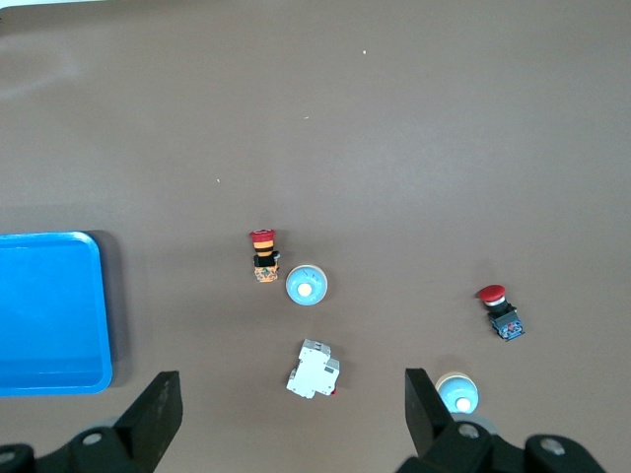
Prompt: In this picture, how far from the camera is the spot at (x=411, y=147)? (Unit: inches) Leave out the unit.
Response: 22.6

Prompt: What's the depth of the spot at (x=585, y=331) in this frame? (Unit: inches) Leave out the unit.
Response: 23.0

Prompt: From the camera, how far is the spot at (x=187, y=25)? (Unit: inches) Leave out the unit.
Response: 22.7

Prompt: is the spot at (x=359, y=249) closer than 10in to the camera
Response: no

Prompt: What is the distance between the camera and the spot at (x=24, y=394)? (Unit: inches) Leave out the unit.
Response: 24.5

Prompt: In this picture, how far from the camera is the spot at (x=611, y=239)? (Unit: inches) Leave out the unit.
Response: 22.4

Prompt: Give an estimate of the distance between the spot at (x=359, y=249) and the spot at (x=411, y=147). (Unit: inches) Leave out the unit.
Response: 6.9

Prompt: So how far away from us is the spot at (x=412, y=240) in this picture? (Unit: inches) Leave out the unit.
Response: 23.1

